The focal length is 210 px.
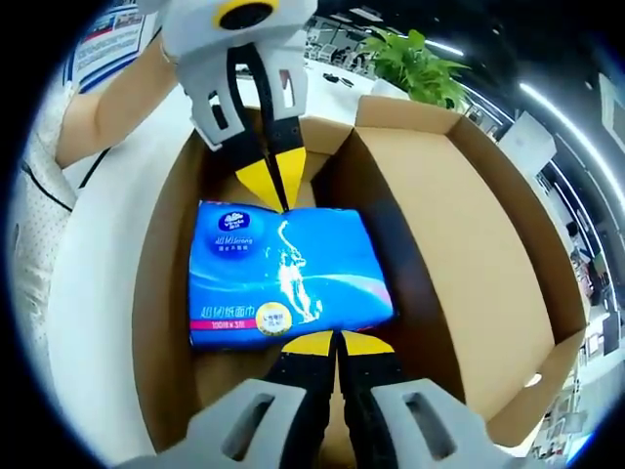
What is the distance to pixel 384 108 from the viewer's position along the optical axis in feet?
0.612

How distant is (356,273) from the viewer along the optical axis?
0.440ft

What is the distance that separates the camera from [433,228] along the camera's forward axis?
13.4cm

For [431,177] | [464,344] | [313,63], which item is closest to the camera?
[464,344]

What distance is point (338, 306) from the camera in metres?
0.119

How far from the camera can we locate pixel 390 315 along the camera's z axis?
128mm

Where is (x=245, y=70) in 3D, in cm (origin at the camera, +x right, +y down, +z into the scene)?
(-26.8, -53.5, 45.1)

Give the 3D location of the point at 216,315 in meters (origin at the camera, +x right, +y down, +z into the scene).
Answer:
(-0.062, 0.042, 0.095)

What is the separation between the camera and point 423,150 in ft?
0.611

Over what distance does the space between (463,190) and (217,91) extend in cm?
21.4

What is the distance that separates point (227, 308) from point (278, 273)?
3.7 centimetres

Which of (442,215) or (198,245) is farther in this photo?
(442,215)

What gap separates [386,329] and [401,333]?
0.016 m

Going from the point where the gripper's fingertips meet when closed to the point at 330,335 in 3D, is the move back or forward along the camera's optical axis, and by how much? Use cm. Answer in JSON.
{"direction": "back", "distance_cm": 2.6}

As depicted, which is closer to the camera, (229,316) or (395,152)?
(229,316)

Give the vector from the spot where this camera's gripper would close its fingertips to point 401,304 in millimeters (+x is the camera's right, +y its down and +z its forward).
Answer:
(38, -10, 3)

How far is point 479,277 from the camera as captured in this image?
0.376ft

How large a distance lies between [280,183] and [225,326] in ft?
0.324

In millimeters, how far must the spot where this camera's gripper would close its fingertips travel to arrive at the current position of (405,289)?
45

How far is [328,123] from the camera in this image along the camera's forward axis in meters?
0.187

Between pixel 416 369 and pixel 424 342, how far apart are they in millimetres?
22

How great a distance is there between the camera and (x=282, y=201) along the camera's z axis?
0.475 feet

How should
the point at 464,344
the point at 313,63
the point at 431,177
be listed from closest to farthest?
the point at 464,344 < the point at 431,177 < the point at 313,63

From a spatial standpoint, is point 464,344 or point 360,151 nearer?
point 464,344

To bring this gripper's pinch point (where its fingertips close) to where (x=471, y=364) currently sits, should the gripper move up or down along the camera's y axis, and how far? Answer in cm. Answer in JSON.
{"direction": "down", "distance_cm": 1.9}

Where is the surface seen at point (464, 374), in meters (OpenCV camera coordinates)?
(0.077, 0.078, 0.078)

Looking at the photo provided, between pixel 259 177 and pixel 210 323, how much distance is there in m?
0.094
